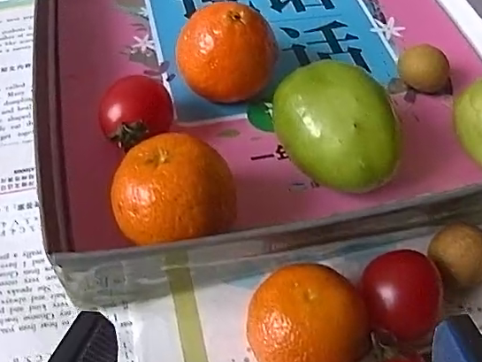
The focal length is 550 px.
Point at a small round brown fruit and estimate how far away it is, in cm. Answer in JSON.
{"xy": [465, 254], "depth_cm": 19.0}
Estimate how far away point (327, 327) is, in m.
0.158
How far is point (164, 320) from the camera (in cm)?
18.5
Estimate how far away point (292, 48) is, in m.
0.262
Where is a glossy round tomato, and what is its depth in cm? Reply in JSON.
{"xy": [401, 286], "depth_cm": 17.4}
